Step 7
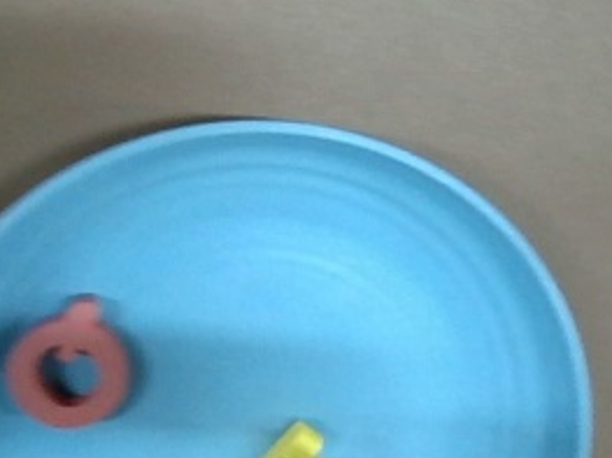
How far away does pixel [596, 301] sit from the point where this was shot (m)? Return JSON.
{"estimate_m": 0.277}

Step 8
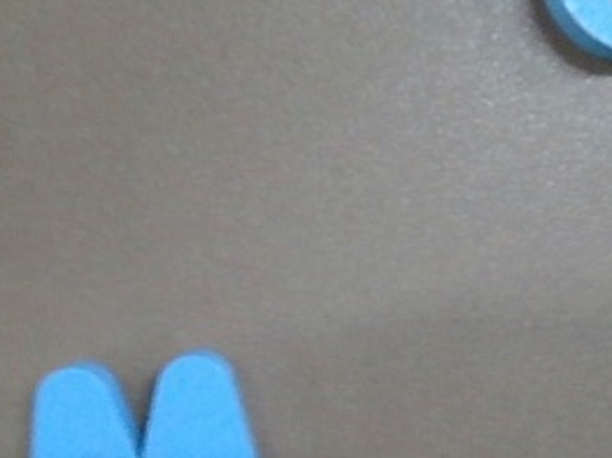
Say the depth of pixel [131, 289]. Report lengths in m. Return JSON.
{"estimate_m": 0.151}

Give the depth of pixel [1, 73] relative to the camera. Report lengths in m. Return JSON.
{"estimate_m": 0.154}

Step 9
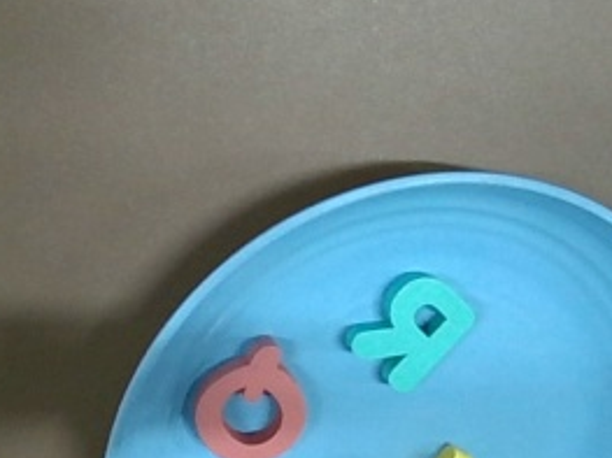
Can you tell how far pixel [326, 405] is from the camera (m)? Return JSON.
{"estimate_m": 0.269}

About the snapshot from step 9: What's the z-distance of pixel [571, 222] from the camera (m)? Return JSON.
{"estimate_m": 0.255}

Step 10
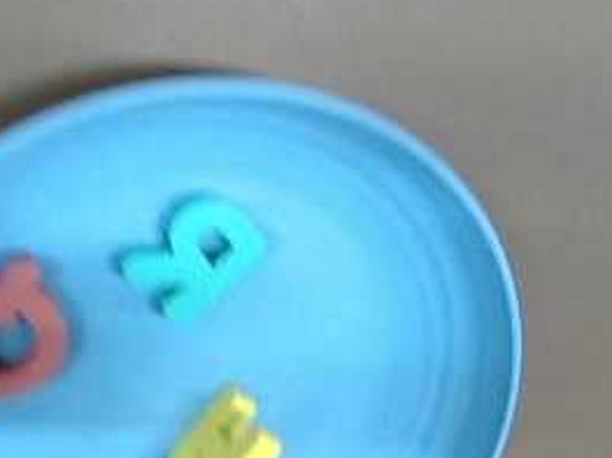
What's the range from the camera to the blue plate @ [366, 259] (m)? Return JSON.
{"estimate_m": 0.260}

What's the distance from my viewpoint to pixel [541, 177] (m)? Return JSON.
{"estimate_m": 0.280}

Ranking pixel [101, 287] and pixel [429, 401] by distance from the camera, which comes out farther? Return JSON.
{"estimate": "pixel [429, 401]"}

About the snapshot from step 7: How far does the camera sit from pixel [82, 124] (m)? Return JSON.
{"estimate_m": 0.248}

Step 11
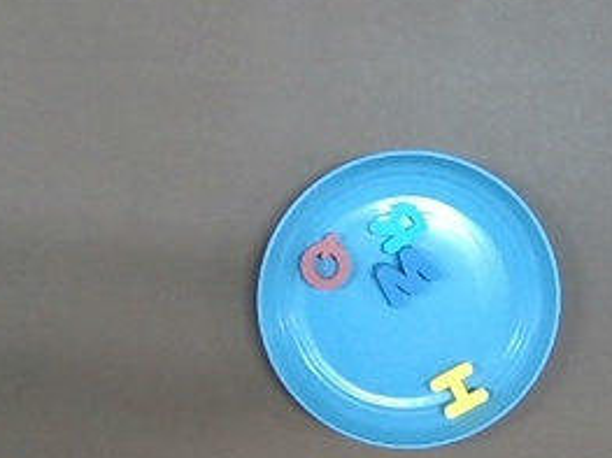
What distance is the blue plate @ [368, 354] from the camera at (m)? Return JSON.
{"estimate_m": 0.601}

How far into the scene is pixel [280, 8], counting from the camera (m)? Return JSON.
{"estimate_m": 0.596}

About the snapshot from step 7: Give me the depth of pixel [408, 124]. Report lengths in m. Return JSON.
{"estimate_m": 0.258}

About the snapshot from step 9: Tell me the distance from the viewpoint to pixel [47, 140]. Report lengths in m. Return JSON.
{"estimate_m": 0.241}

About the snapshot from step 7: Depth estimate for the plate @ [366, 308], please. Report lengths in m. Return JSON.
{"estimate_m": 0.263}

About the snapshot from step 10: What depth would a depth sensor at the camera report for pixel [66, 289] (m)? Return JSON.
{"estimate_m": 0.235}

